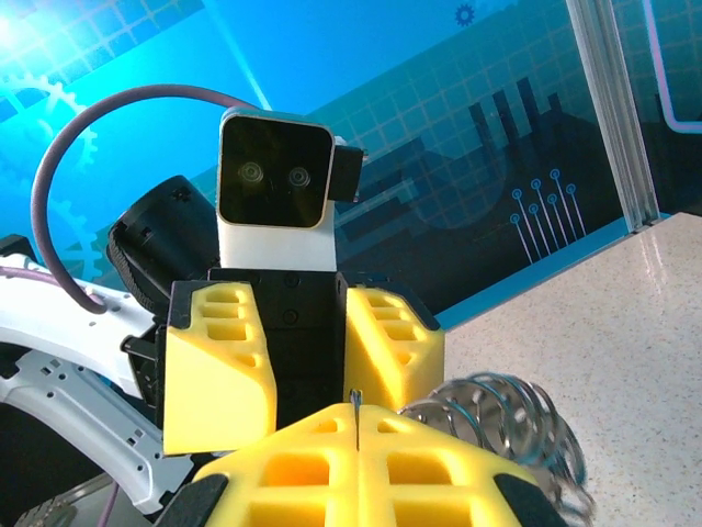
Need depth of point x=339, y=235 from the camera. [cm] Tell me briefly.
Depth: 72.5 centimetres.
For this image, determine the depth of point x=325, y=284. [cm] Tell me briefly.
It's roughly 17.7 centimetres from the lens.
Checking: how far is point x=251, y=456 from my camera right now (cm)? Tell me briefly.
6.8 centimetres.
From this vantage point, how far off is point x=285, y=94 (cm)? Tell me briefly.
I'd say 64.5 centimetres.
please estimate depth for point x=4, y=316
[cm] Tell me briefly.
Point x=4, y=316 sits about 33.1 centimetres away.
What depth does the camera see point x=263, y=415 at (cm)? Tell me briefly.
Roughly 9.6 centimetres from the viewpoint.
